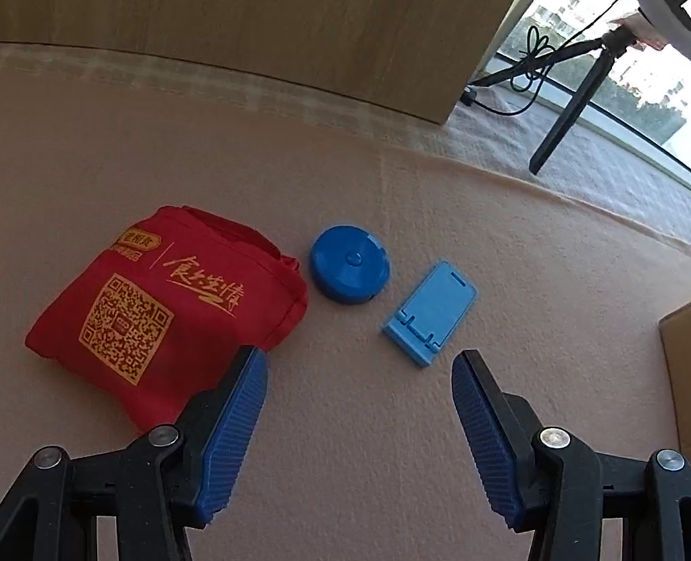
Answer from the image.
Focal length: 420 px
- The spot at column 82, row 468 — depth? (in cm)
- 7.0cm
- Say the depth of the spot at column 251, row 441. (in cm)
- 19.8cm
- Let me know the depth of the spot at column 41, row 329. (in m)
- 0.158m
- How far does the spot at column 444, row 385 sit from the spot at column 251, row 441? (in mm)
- 123mm
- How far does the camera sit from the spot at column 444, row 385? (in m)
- 0.251m
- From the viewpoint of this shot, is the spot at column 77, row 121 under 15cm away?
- no
